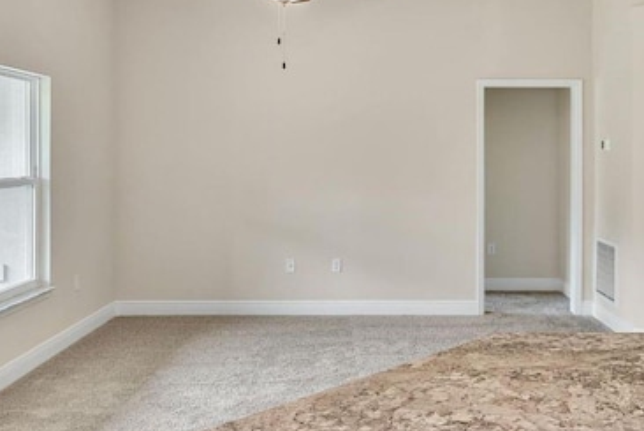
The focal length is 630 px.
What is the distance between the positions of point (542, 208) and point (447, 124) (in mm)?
1726

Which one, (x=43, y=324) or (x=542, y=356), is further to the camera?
(x=43, y=324)

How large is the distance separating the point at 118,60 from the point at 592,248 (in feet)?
14.7

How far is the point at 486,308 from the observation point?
5858mm

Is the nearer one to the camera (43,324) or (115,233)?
(43,324)

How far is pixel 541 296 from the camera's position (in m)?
6.28

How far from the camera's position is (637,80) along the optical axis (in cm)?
443

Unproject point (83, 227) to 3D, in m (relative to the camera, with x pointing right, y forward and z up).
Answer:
(-1.89, 5.29, -0.08)

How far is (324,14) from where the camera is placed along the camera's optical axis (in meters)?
5.45

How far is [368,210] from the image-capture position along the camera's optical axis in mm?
5606

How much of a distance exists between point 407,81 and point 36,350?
3.49m

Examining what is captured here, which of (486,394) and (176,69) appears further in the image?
(176,69)

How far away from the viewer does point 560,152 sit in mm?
6334

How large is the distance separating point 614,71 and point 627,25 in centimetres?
40

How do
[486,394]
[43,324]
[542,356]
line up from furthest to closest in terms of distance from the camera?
[43,324], [542,356], [486,394]

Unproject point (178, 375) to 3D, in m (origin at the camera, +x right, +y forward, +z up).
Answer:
(-0.92, 4.35, -1.03)

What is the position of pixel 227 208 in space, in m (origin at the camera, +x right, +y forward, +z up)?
(-0.82, 5.72, 0.08)

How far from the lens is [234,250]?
575 cm

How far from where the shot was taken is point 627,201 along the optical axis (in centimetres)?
462

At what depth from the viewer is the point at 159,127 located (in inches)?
224

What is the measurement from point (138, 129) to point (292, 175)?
1.43m

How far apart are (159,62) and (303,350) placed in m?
2.81

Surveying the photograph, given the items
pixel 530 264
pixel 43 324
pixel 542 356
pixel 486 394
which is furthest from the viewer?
pixel 530 264
